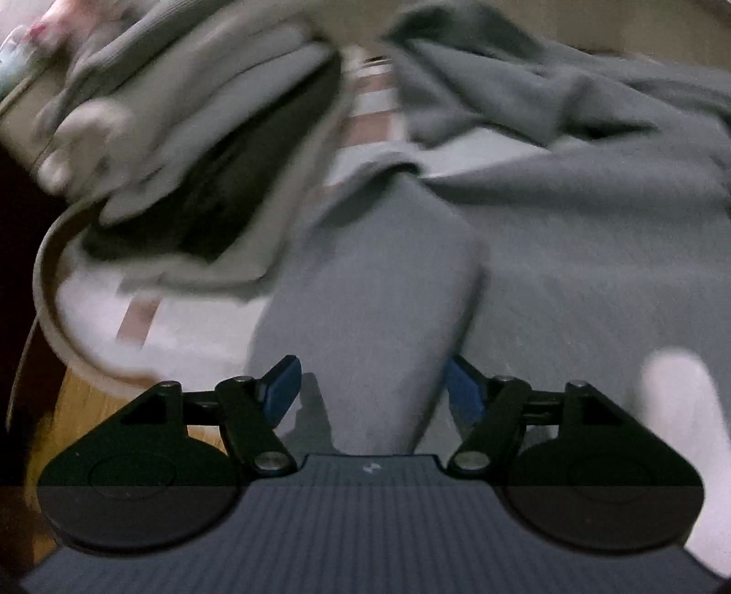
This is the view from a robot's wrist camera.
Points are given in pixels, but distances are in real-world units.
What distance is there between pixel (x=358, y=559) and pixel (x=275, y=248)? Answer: 28 cm.
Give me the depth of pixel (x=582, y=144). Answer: 26 cm.
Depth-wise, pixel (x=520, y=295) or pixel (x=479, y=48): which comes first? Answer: Pixel (x=520, y=295).
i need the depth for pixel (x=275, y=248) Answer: 29 cm.
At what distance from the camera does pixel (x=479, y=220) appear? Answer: 25 cm.
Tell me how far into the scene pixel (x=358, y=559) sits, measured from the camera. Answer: 4 cm.
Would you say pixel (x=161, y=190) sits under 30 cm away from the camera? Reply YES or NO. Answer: YES.
